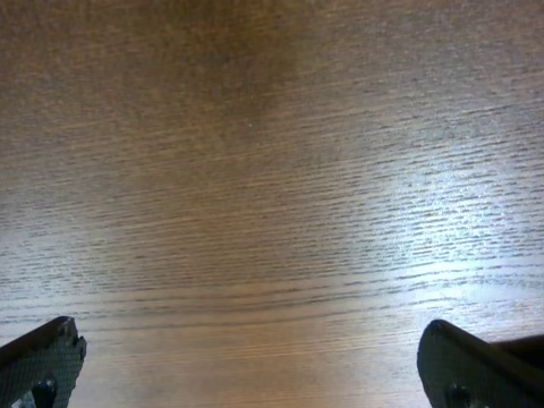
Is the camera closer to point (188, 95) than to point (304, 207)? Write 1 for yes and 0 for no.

1

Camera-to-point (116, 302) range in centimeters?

around 18.2cm

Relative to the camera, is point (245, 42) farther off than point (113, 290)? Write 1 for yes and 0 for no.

0

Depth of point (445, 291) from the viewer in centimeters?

around 18.2cm

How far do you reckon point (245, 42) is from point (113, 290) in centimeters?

around 13.2cm

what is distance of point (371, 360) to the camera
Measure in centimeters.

around 20.9cm

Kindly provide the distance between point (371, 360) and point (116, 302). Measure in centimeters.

around 14.2cm

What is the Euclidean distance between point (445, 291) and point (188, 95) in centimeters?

around 14.9cm

